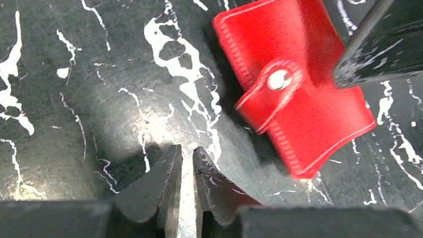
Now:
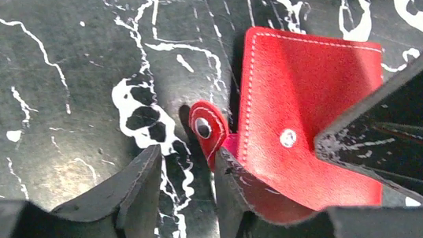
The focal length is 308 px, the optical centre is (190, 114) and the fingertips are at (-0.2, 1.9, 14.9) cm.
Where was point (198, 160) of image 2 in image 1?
[221, 82]
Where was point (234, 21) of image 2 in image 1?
out of view
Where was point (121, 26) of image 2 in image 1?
out of view
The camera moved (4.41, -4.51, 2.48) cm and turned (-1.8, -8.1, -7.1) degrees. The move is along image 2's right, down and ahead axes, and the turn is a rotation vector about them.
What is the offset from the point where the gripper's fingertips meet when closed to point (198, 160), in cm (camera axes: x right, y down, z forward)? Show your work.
In image 1: (221, 82)
Lens distortion: small
Without the rotation = (221, 82) rotated by (1.8, 8.1, 7.1) degrees = (271, 78)
Disparity in y = 78 − 160 = -82 px
Pixels from centre = 78 − 114 = -36 px
Depth = (focal length × move down − pixels from centre × move ahead) / disparity = (308 × (-4.51) − (-36) × 2.48) / (-82) = (-1389.08 − (-89.28)) / (-82) = -1299.8 / (-82) = 15.9 cm
Right of the camera = (x − centre x) × depth / focal length = (198 − 190) × 15.9 / 308 = 0.4 cm
Down from the camera = (y − centre y) × depth / focal length = (160 − 114) × 15.9 / 308 = 2.4 cm
From the fingertips = (right, down, depth) − fingertips = (0.4, 2.4, 15.9) − (-0.2, 1.9, 14.9) = (0.6, 0.5, 1.0) cm
Is that point where the fingertips would close? maybe
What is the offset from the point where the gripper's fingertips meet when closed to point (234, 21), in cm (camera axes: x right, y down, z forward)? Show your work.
In image 1: out of view, so can't triangulate
Depth ≈ 16.3 cm
Right of the camera = (x − centre x) × depth / focal length = (234 − 190) × 16.3 / 308 = 2.3 cm
Down from the camera = (y − centre y) × depth / focal length = (21 − 114) × 16.3 / 308 = -4.9 cm
From the fingertips = (right, down, depth) − fingertips = (2.3, -4.9, 16.3) − (-0.2, 1.9, 14.9) = (2.5, -6.8, 1.4) cm
Is that point where the fingertips would close? no
